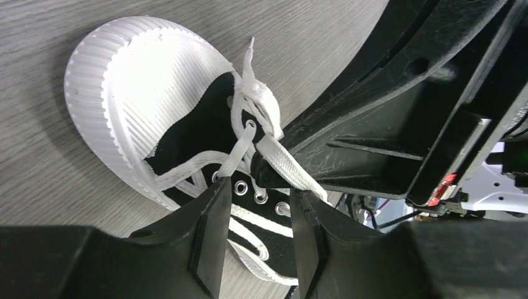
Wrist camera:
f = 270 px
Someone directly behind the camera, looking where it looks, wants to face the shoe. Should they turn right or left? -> left
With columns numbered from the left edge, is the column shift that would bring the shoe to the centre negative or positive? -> positive
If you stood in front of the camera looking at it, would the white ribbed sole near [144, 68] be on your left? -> no
